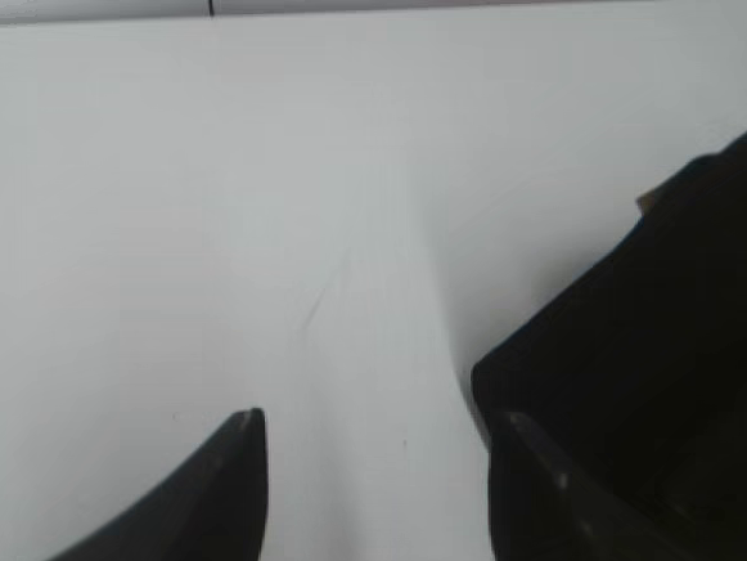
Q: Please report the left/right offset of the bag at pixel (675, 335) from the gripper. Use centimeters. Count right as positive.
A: 8.0
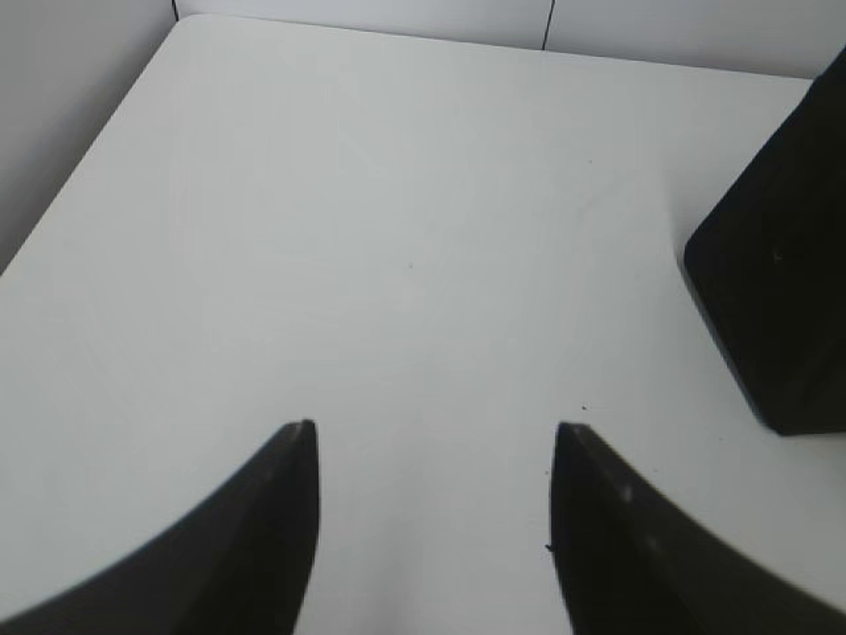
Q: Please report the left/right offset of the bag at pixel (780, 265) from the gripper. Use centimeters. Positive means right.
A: 20.3
